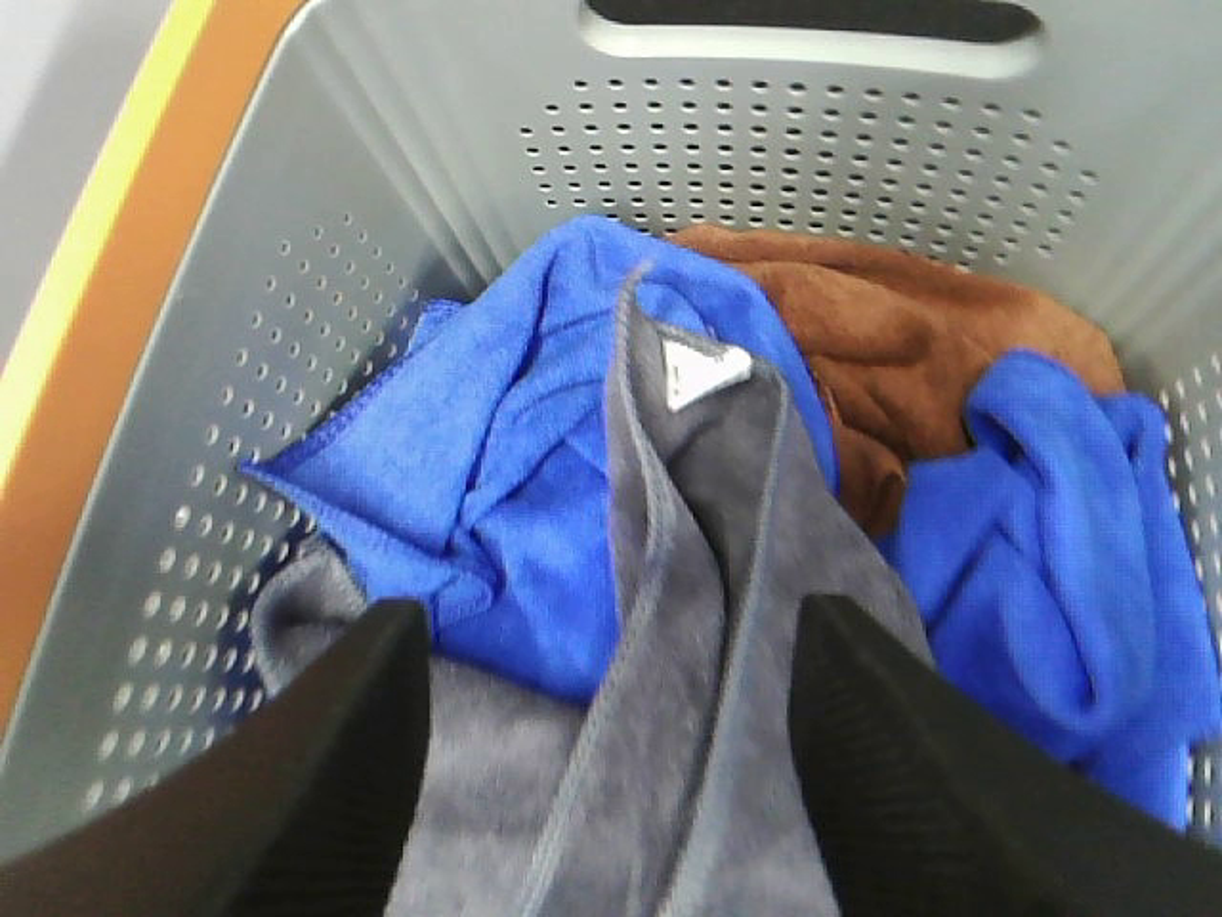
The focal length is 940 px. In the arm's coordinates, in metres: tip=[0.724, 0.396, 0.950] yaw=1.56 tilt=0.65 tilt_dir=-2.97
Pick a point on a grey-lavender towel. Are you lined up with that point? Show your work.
Grey-lavender towel: at (686, 631)
Where the gripper would land if it went straight down: (658, 672)
Error right in the picture ≈ 0.007 m
Error up in the picture ≈ 0.009 m
Picture right, in the arm's axes = (cos(yaw), sin(yaw)) = (cos(1.56), sin(1.56)) = (0.011, 1.000)
Picture up, in the arm's axes = (-sin(yaw), cos(yaw)) = (-1.000, 0.011)
Move = error right × picture right + error up × picture up = 0.007 × (0.011, 1.000) + 0.009 × (-1.000, 0.011) = (-0.009, 0.007) m
Goal = tip + move = (0.724, 0.396) + (-0.009, 0.007) = (0.715, 0.403) m
Distance to move = √((-0.009)² + 0.007²) = 0.011 m
Lined up (within 0.02 m)? 0.011 < 0.02, so yes
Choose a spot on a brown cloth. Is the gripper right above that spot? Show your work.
Brown cloth: at (896, 344)
Where the gripper would land if it went straight down: (658, 672)
Error right in the picture ≈ 0.075 m
Error up in the picture ≈ 0.106 m
Picture right, in the arm's axes = (cos(yaw), sin(yaw)) = (cos(1.56), sin(1.56)) = (0.011, 1.000)
Picture up, in the arm's axes = (-sin(yaw), cos(yaw)) = (-1.000, 0.011)
Move = error right × picture right + error up × picture up = 0.075 × (0.011, 1.000) + 0.106 × (-1.000, 0.011) = (-0.105, 0.076) m
Goal = tip + move = (0.724, 0.396) + (-0.105, 0.076) = (0.619, 0.472) m
Distance to move = √((-0.105)² + 0.076²) = 0.130 m
Lined up (within 0.02 m)? 0.130 ≥ 0.02, so no
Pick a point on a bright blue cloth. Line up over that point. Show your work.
Bright blue cloth: at (516, 438)
Where the gripper would land if it went straight down: (658, 672)
Error right in the picture ≈ -0.043 m
Error up in the picture ≈ 0.066 m
Picture right, in the arm's axes = (cos(yaw), sin(yaw)) = (cos(1.56), sin(1.56)) = (0.011, 1.000)
Picture up, in the arm's axes = (-sin(yaw), cos(yaw)) = (-1.000, 0.011)
Move = error right × picture right + error up × picture up = -0.043 × (0.011, 1.000) + 0.066 × (-1.000, 0.011) = (-0.066, -0.042) m
Goal = tip + move = (0.724, 0.396) + (-0.066, -0.042) = (0.658, 0.354) m
Distance to move = √((-0.066)² + (-0.042)²) = 0.078 m
Already lined up (within 0.02 m)? 0.078 ≥ 0.02, so no
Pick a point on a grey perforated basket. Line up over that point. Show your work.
Grey perforated basket: at (382, 172)
Where the gripper would land if it went straight down: (658, 672)
Error right in the picture ≈ -0.081 m
Error up in the picture ≈ 0.141 m
Picture right, in the arm's axes = (cos(yaw), sin(yaw)) = (cos(1.56), sin(1.56)) = (0.011, 1.000)
Picture up, in the arm's axes = (-sin(yaw), cos(yaw)) = (-1.000, 0.011)
Move = error right × picture right + error up × picture up = -0.081 × (0.011, 1.000) + 0.141 × (-1.000, 0.011) = (-0.142, -0.079) m
Goal = tip + move = (0.724, 0.396) + (-0.142, -0.079) = (0.582, 0.317) m
Distance to move = √((-0.142)² + (-0.079)²) = 0.162 m
Already lined up (within 0.02 m)? 0.162 ≥ 0.02, so no
